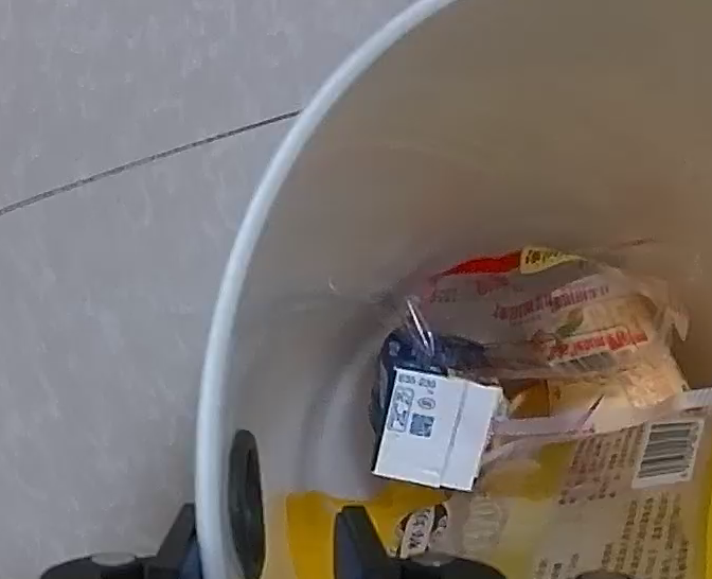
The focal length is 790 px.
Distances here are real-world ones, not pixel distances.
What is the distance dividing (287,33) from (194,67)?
0.057 meters

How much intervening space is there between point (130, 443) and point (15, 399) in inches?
2.69

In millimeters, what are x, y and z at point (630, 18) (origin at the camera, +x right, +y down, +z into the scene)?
(68, -66, 177)

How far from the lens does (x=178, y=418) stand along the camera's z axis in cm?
38.1

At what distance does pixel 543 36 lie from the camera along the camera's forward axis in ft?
0.592

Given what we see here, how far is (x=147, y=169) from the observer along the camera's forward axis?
41.5cm

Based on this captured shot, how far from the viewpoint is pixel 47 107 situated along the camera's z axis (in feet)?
1.395

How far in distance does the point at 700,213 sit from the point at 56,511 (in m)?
0.323

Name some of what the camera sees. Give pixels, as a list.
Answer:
- blue label (435, 436)

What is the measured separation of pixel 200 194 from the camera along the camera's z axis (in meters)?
0.412

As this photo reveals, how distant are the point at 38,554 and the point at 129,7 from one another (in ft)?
1.040

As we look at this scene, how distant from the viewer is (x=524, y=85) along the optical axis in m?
0.198

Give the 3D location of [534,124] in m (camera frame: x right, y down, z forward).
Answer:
(0.050, -0.046, 0.216)

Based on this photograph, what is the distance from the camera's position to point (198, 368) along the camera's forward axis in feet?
1.270

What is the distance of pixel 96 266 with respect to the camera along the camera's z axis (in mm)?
401
